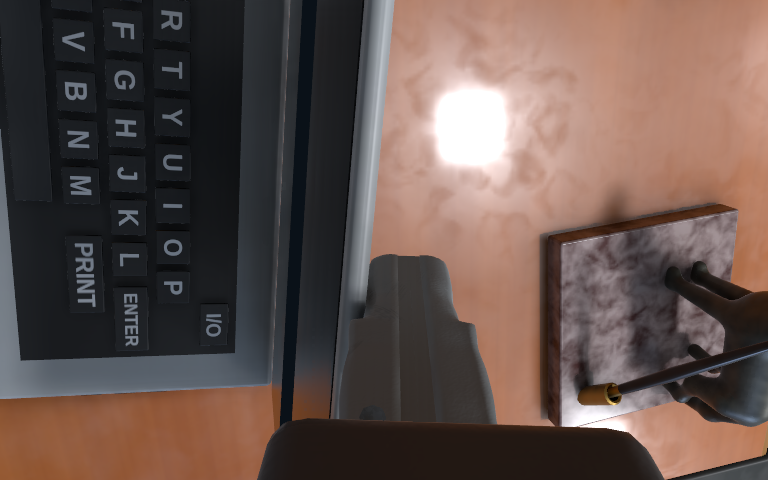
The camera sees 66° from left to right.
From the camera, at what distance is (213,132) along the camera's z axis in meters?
0.353

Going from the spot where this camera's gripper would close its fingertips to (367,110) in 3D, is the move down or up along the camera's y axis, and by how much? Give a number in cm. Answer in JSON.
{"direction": "up", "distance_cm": 3.9}

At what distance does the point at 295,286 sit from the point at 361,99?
138mm

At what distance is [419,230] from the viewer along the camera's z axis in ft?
1.380

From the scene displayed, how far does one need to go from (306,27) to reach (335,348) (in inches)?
5.63

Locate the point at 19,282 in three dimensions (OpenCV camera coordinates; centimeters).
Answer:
(-21.6, 2.5, 35.1)

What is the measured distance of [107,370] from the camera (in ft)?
1.249

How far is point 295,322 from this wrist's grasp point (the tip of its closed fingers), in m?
0.089

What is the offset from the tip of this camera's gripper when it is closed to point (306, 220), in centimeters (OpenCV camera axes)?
(-3.5, -1.9, 4.7)

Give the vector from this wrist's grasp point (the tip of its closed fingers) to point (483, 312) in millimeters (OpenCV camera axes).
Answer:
(70, 44, 287)

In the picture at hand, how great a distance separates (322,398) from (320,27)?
0.379ft

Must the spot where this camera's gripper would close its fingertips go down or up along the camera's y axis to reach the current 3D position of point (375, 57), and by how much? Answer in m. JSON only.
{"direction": "up", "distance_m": 0.049}

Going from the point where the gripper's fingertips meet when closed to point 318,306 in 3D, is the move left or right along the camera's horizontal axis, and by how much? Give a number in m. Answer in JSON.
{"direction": "left", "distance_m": 0.026}

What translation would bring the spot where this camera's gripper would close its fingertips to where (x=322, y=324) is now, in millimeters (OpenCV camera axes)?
(-24, 12, -2)

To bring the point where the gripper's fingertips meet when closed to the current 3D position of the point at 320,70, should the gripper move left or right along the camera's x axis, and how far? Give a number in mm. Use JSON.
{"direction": "left", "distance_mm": 27}

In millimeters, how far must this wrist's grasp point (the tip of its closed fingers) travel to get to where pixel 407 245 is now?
254

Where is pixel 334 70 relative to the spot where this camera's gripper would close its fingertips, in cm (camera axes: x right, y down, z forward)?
(-2.0, -5.7, -1.0)

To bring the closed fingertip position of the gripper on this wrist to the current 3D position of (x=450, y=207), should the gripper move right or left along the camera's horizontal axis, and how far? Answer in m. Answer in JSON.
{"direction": "right", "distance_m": 0.041}

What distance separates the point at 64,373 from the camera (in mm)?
374

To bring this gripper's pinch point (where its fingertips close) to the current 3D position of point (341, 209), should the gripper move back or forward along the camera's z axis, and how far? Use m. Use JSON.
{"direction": "back", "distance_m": 0.028}
